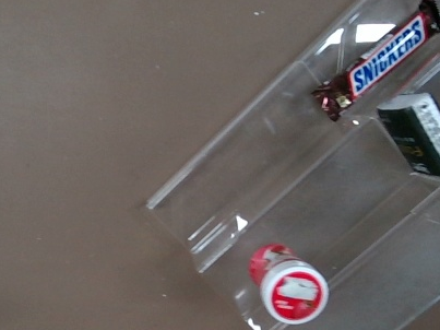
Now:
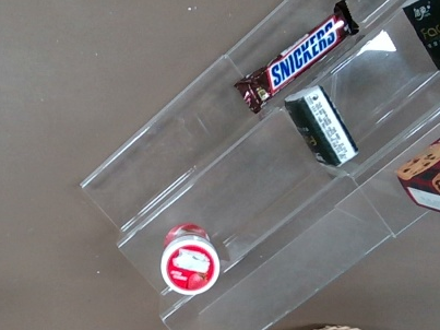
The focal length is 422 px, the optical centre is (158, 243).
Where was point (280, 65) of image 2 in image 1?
[362, 69]
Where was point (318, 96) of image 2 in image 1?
[428, 104]
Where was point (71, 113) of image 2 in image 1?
[133, 130]
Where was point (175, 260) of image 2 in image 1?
[280, 289]
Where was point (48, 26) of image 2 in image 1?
[106, 40]
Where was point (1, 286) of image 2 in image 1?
[62, 316]
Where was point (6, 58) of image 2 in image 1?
[61, 76]
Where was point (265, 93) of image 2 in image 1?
[346, 100]
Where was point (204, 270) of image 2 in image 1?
[311, 297]
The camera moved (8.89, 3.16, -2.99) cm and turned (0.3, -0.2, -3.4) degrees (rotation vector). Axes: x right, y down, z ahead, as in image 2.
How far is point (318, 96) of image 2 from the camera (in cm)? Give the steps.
In image 1: (428, 104)
Lens distortion: small
With the camera's turn undone = (428, 104) rotated by (-0.3, 0.2, 3.4) degrees = (437, 122)
Parallax in x = 437 - 318 = 119 px
Pixels from centre = 437 - 158 = 279 px
Depth = (focal length × move right - pixels from centre × move ahead) / parallax = (422 × 8.89 - 279 × (-2.99)) / 119 = (3751.58 - (-834.21)) / 119 = 4585.79 / 119 = 38.5 cm
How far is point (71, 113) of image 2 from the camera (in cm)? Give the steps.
In image 1: (133, 130)
Lens distortion: small
With the camera's turn undone = (133, 130) rotated by (-0.3, 0.2, 3.4) degrees = (141, 131)
Parallax in x = 141 - 71 = 70 px
Pixels from centre = 141 - 158 = -17 px
Depth = (focal length × move right - pixels from centre × move ahead) / parallax = (422 × 8.89 - (-17) × (-2.99)) / 70 = (3751.58 - 50.83) / 70 = 3700.75 / 70 = 52.9 cm
